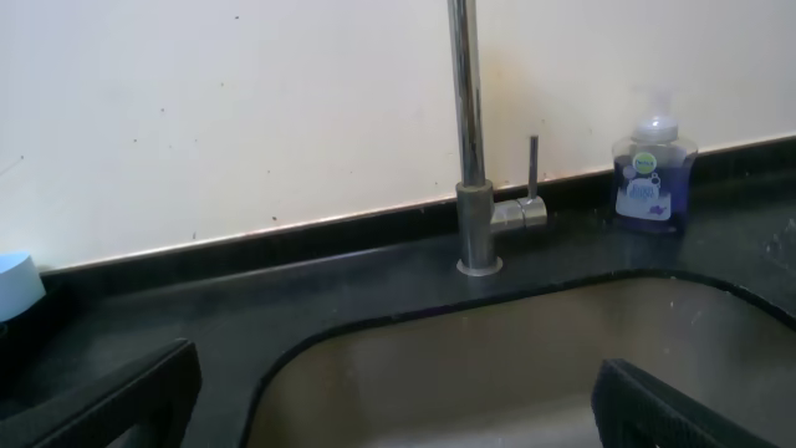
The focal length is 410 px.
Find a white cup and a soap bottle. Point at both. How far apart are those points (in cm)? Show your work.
White cup: at (20, 281), depth ≈ 44.7 cm
Soap bottle: at (653, 154), depth ≈ 45.9 cm
Gap in the image plane ≈ 72.1 cm
Depth gap = 45.9 − 44.7 = 1.2 cm
Total distance = √(gap in the image plane² + depth gap²) = √(72.1² + 1.2²) = 72.1 cm
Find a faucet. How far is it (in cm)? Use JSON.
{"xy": [488, 218], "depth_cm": 42.7}
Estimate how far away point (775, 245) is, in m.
0.409
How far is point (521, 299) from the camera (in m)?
0.406
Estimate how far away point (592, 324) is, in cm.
41.8
